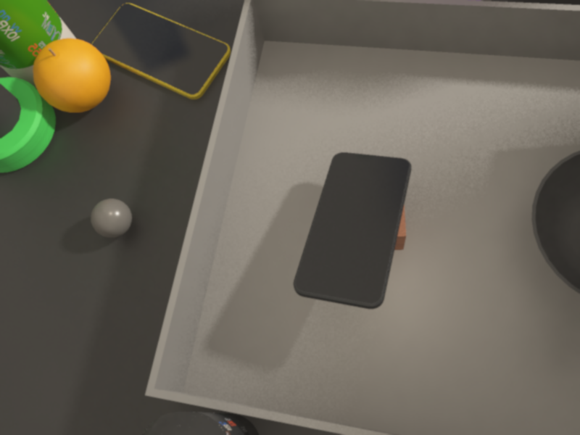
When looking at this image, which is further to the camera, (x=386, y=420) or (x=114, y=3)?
(x=114, y=3)

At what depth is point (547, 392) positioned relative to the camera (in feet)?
1.501

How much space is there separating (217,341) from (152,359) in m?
0.065

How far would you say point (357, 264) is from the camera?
444 mm

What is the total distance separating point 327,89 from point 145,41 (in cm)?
22.6

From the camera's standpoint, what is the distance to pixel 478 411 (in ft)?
1.508

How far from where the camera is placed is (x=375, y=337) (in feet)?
1.614

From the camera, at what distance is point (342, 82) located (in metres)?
0.588

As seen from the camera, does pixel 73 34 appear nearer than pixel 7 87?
No

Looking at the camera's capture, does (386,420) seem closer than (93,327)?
Yes

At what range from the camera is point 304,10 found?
1.844ft

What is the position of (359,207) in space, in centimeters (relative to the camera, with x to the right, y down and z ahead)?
(6.1, -0.9, 47.7)

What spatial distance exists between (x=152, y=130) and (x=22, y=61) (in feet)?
0.523

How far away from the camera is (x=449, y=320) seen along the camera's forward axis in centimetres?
48.8

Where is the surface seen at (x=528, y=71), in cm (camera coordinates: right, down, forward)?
(24.6, -15.1, 56.3)

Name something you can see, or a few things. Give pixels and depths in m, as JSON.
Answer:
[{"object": "ball", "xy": [111, 217], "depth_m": 0.533}, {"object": "phone", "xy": [354, 230], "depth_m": 0.464}]

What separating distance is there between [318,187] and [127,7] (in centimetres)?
33.6

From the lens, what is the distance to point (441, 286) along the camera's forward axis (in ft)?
1.639
